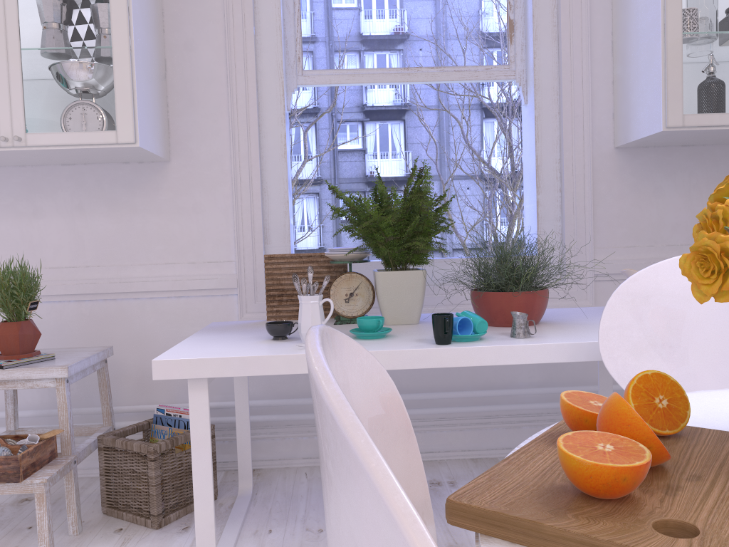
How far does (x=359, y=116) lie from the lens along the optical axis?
19.2 ft

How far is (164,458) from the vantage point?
6.68ft

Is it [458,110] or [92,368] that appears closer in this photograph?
[92,368]

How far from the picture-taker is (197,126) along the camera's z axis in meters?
2.51

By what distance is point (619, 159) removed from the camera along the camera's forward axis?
8.47ft

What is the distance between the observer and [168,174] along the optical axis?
8.25ft

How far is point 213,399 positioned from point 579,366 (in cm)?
151

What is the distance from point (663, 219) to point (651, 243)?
112mm

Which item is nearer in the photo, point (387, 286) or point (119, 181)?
point (387, 286)

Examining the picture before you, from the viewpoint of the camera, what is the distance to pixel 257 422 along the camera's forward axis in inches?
99.0

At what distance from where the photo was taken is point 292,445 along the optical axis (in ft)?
8.45

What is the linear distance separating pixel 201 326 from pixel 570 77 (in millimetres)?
1802

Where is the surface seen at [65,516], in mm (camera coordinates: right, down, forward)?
(-1006, 819, 2126)

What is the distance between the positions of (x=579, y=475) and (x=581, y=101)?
7.54ft

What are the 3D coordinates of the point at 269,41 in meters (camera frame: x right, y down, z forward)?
(-0.38, -0.93, 2.54)

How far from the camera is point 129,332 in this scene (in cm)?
254

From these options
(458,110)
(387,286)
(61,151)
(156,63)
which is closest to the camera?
(387,286)

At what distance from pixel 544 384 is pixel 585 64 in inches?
51.8

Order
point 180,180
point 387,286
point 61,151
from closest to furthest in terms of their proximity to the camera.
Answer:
point 387,286, point 61,151, point 180,180

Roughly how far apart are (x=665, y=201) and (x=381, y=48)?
52.7 inches

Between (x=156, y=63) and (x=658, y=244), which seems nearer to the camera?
(x=156, y=63)

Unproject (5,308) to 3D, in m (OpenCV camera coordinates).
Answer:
(-1.17, 0.11, 2.06)

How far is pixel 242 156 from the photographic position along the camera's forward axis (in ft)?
8.26
